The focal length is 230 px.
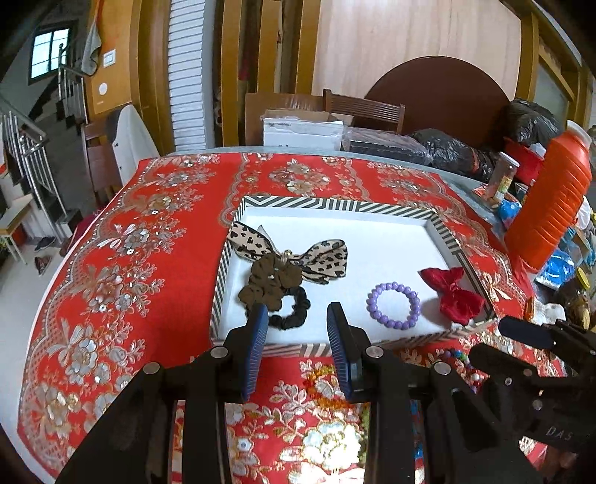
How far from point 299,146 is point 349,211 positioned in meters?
0.43

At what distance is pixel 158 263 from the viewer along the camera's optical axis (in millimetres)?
272

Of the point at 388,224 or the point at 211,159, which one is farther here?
the point at 211,159

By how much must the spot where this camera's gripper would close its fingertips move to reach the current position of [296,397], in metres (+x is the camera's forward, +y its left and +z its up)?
(0.044, 0.001, -0.096)

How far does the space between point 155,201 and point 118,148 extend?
0.80 meters

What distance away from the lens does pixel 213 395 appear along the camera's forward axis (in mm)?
59

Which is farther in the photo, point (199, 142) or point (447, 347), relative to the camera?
point (199, 142)

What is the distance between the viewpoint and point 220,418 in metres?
0.05

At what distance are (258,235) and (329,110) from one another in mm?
814

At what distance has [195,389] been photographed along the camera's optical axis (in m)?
0.06

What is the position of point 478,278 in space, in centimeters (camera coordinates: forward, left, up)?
(24.3, -24.8, -3.9)

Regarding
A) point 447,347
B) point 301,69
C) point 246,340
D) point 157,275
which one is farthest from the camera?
point 301,69

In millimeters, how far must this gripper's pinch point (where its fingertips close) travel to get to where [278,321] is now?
91

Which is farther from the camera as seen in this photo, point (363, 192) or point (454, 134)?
point (454, 134)

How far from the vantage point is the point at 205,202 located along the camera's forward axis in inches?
15.07

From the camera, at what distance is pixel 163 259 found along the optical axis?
278 millimetres

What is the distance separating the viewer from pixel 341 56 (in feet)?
2.68

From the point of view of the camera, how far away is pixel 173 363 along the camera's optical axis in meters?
0.18

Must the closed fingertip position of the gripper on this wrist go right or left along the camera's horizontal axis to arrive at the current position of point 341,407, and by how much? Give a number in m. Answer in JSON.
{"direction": "right", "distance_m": 0.038}

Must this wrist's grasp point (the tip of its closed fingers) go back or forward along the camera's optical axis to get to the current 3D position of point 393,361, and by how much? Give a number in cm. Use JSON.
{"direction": "back", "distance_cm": 6.0}

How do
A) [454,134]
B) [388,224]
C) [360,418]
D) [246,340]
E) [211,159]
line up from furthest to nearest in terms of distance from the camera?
1. [454,134]
2. [211,159]
3. [388,224]
4. [360,418]
5. [246,340]

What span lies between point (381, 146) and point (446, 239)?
0.47 m

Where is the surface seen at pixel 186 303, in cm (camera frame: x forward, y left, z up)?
(23.4, 12.8, -6.1)

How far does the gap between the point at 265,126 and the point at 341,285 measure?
0.59m

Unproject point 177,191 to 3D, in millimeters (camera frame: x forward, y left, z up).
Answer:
(409, 245, 120)

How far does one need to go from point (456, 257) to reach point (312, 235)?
0.750ft

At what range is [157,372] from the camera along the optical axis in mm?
64
